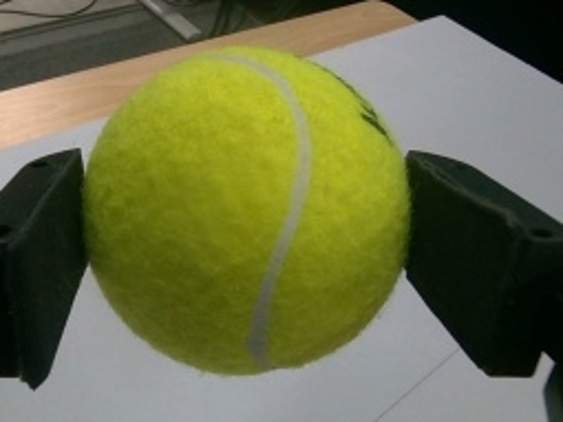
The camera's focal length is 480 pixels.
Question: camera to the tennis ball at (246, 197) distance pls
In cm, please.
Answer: About 6.7 centimetres.

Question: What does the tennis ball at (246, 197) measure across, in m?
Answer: About 0.055 metres.

